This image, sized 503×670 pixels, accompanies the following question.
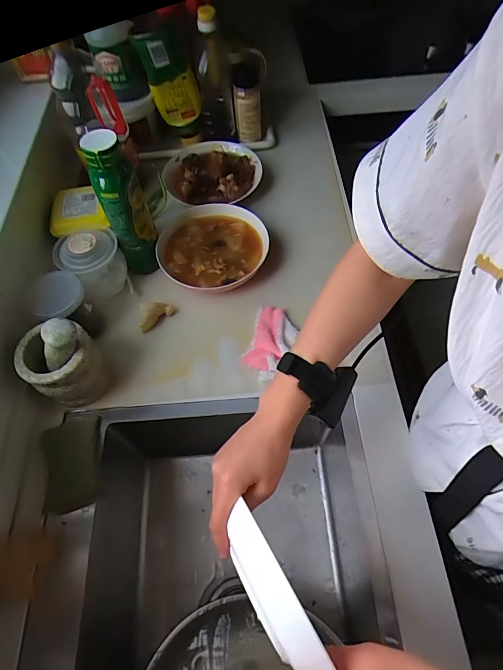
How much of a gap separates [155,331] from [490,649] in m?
0.658

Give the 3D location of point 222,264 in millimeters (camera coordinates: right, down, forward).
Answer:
(-52, -129, 701)

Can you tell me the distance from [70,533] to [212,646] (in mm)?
323

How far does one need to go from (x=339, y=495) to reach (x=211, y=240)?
0.517 metres

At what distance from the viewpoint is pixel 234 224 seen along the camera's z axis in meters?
0.754

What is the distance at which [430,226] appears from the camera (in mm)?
288

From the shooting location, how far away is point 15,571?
45.9cm

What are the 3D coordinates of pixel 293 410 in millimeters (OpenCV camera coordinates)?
(43, 78, 394)

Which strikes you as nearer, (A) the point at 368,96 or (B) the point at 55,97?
(B) the point at 55,97

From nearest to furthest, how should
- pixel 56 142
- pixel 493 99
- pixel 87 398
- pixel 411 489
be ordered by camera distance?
1. pixel 493 99
2. pixel 411 489
3. pixel 87 398
4. pixel 56 142

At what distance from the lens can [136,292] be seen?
71.9cm

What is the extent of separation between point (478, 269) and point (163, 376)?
47.8 cm

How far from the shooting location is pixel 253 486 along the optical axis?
1.228 feet

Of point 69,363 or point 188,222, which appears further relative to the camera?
point 188,222

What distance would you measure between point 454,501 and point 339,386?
0.595 feet

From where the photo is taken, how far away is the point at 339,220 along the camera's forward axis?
31.91 inches

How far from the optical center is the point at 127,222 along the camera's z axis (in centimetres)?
61.4

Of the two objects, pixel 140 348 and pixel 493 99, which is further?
pixel 140 348

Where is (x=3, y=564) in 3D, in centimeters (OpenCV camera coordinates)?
(-29.4, 27.2, 45.5)

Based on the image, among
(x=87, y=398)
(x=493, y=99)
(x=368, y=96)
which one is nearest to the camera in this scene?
(x=493, y=99)

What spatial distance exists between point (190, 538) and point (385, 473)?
1.502 ft

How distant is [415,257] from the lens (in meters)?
0.327

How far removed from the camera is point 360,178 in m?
0.350
